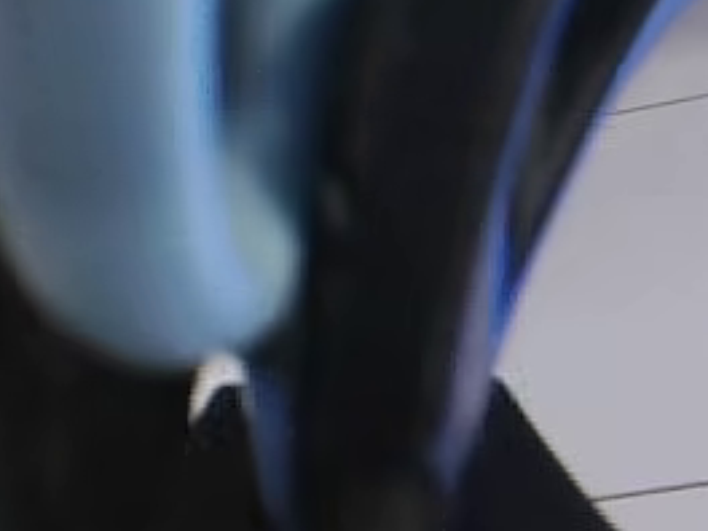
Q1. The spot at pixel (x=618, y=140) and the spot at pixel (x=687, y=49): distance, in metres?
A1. 0.14m

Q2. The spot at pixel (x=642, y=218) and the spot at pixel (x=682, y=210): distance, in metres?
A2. 0.04m

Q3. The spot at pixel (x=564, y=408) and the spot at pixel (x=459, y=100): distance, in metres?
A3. 1.11m

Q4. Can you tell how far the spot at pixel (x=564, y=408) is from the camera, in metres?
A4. 1.16m

